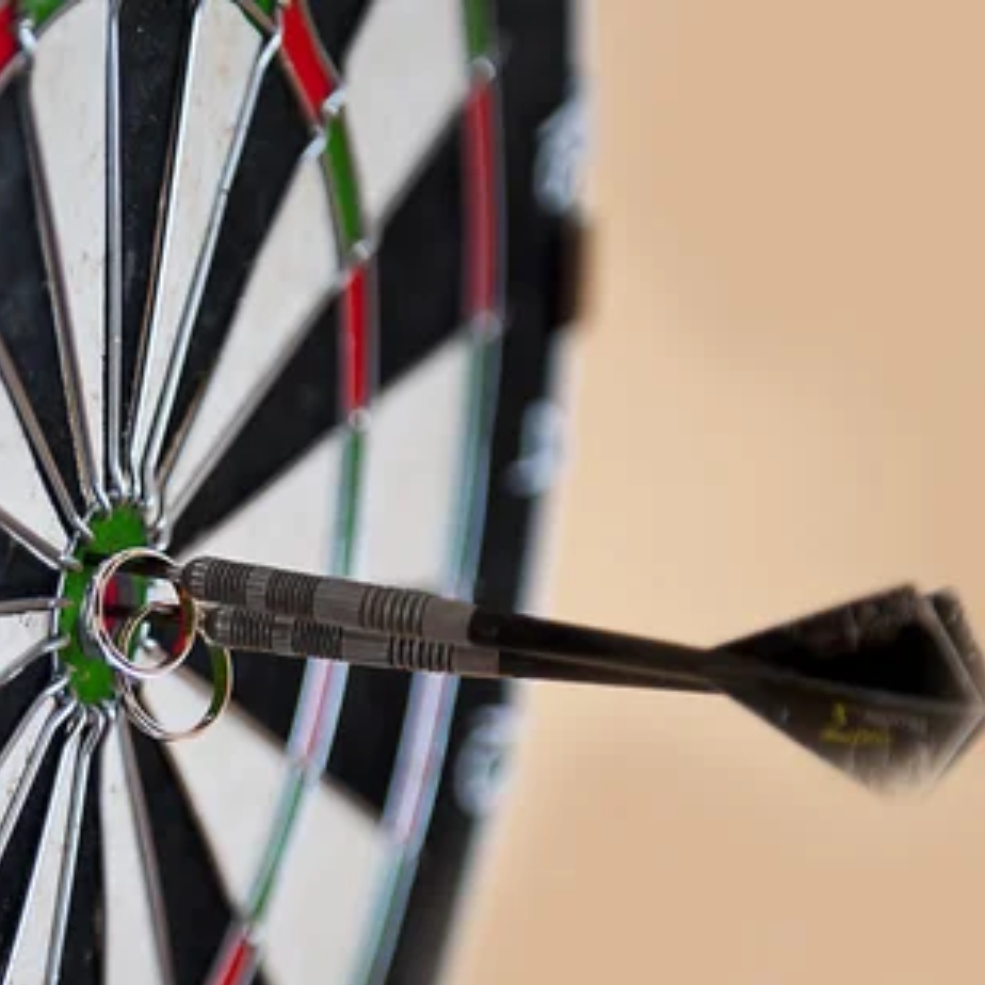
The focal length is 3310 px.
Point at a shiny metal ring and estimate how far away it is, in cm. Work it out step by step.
Position in the image: (139, 618)
Opposite edges: (113, 554), (158, 676)
Span in pixels = √((158 − 113)² + (676 − 554)²) = 130 px
Actual span ≈ 2.0 cm
Depth = focal length × actual span / span in pixels = 3310 × 2.0 / 130 = 50.9 cm
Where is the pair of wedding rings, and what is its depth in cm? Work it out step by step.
Position in the image: (139, 644)
Opposite edges: (110, 558), (199, 730)
Span in pixels = √((199 − 110)² + (730 − 558)²) = 194 px
Actual span ≈ 3.1 cm
Depth = focal length × actual span / span in pixels = 3310 × 3.1 / 194 = 52.9 cm
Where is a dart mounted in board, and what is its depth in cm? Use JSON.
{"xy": [781, 673], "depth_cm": 46.0}
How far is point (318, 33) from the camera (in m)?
0.560
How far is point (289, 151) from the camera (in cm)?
55.7
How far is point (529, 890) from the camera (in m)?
0.690
